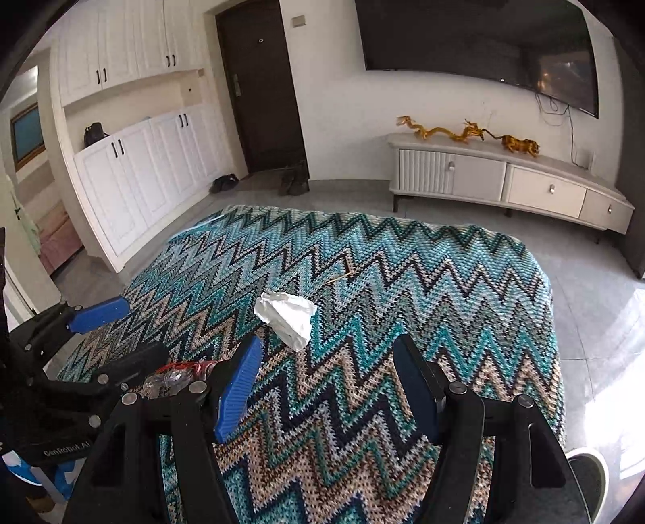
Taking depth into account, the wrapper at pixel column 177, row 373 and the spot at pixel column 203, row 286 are 0.15 meters apart.
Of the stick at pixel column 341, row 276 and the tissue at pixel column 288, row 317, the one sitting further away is the stick.
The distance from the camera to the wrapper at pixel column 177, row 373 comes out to 0.18 meters.
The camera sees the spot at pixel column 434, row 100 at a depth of 1.04 meters.
